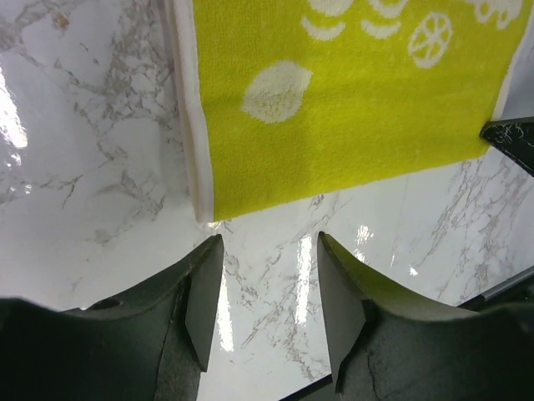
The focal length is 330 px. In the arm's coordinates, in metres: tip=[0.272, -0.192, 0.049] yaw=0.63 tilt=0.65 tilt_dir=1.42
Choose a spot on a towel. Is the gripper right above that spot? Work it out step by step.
Towel: pixel (309, 98)
Where the gripper would land: (242, 216)
Gap right in the image ≈ 0.040 m
Gap up in the image ≈ 0.057 m
Image right, in the arm's axes = (cos(yaw), sin(yaw)) = (cos(0.63), sin(0.63)) = (0.808, 0.589)
Image up, in the arm's axes = (-sin(yaw), cos(yaw)) = (-0.589, 0.808)
Move = gap right · image right + gap up · image up = 0.040 · (0.808, 0.589) + 0.057 · (-0.589, 0.808) = (-0.001, 0.070) m
Target = tip + move = (0.272, -0.192) + (-0.001, 0.070) = (0.271, -0.122) m
Distance to move = √((-0.001)² + 0.070²) = 0.070 m
Lined up (within 0.02 m)? 0.070 ≥ 0.02, so no
